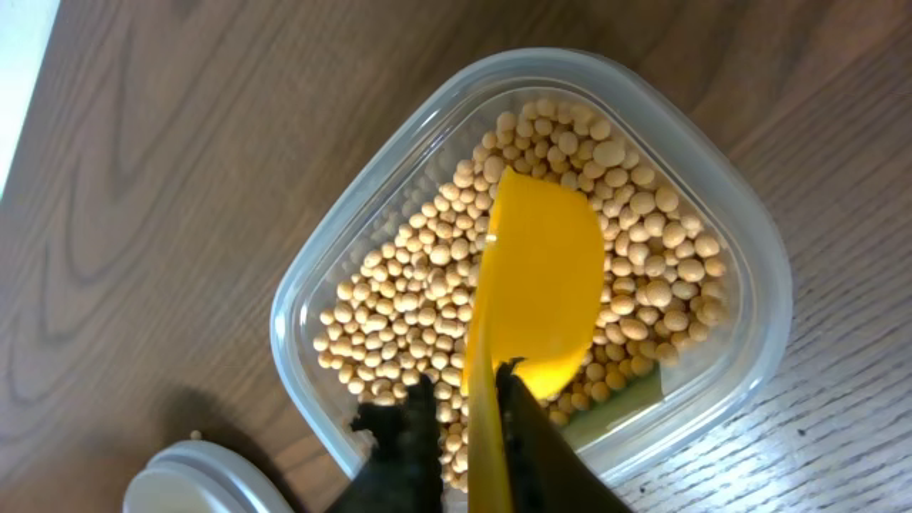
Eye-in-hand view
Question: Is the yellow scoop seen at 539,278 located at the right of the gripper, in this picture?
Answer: yes

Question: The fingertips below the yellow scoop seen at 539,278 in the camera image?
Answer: yes

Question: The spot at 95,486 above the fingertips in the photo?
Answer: no

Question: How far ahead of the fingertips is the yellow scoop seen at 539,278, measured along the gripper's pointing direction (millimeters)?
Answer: 36

